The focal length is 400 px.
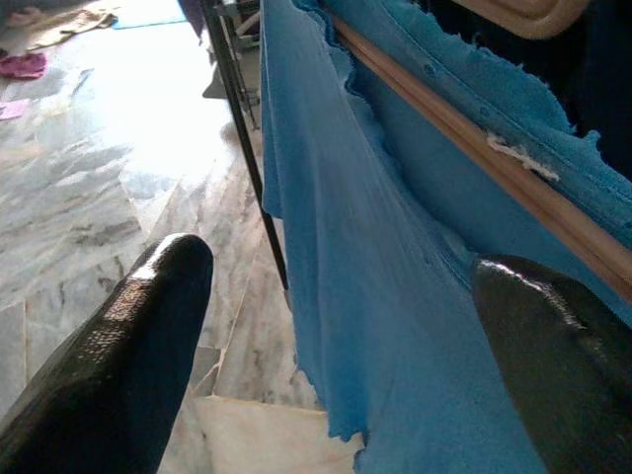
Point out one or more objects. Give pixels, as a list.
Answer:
- blue cloth (375, 248)

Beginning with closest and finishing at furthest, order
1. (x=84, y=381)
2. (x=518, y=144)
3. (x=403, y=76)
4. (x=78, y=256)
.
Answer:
(x=84, y=381)
(x=518, y=144)
(x=403, y=76)
(x=78, y=256)

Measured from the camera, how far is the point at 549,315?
0.072m

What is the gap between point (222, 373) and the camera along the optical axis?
792 millimetres

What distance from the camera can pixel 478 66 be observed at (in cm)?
10.8

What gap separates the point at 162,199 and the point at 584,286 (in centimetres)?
114.5

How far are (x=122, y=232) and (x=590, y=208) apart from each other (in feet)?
3.660

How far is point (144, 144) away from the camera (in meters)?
1.272

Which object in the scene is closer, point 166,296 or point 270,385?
point 166,296

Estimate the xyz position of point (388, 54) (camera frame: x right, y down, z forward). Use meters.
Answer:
(0.025, -0.066, 0.143)

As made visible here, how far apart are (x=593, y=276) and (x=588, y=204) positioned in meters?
0.020

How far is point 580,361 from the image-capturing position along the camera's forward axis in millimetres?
63

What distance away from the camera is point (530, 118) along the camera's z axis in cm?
9.8

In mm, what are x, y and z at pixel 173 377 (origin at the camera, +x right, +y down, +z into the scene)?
(-27, 26, 75)

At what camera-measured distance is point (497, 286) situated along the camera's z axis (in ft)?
0.292

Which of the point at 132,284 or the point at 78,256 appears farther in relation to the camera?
the point at 78,256

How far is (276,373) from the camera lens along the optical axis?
781 mm

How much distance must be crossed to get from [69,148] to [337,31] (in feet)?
4.661
